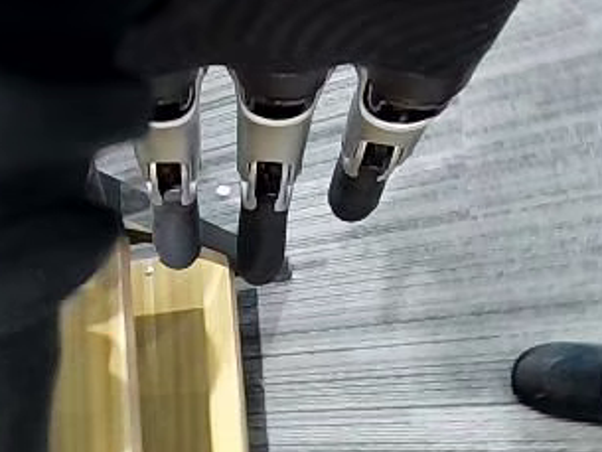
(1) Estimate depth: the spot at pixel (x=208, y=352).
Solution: 54.0 cm
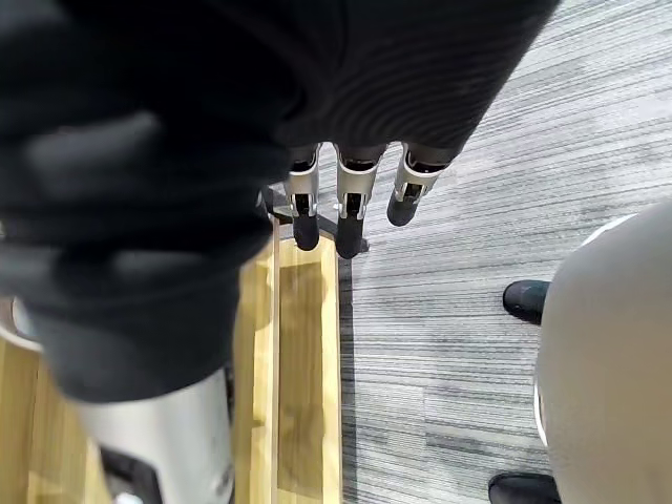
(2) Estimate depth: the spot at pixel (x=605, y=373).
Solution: 12.8 cm
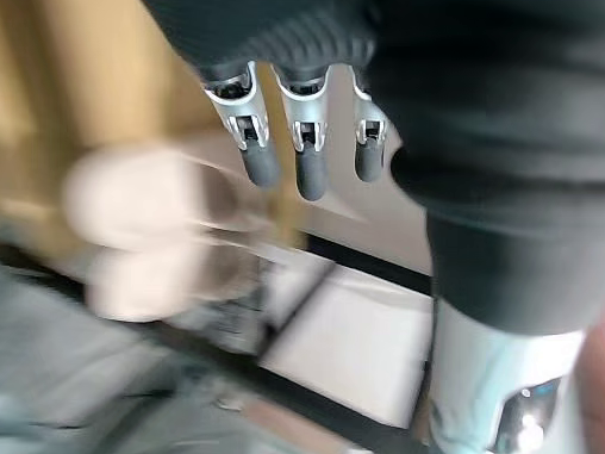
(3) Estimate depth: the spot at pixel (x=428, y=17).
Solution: 4.8 cm
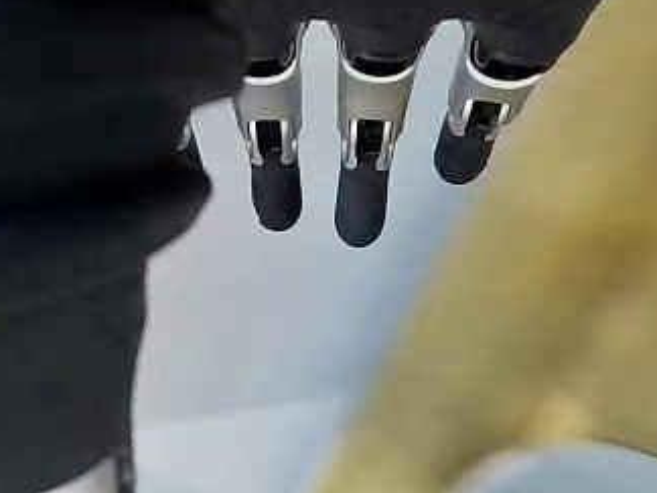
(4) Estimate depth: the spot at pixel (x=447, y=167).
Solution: 15.7 cm
